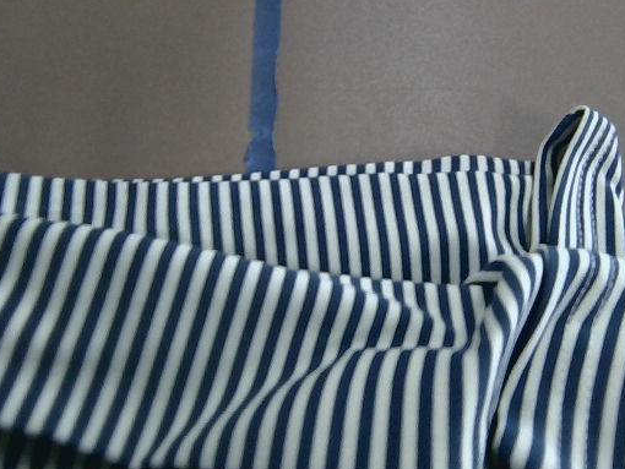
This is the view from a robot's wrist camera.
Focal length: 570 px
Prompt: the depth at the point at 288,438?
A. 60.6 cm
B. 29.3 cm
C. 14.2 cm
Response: C

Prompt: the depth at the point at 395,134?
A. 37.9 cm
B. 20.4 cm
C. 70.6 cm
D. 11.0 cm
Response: B

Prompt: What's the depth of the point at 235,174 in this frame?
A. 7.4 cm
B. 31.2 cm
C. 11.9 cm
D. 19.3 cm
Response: D

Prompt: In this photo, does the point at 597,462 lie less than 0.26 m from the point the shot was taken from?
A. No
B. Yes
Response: B

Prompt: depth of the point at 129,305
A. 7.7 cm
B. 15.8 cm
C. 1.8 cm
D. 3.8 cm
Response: B

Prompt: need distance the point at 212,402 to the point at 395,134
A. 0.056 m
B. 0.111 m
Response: B

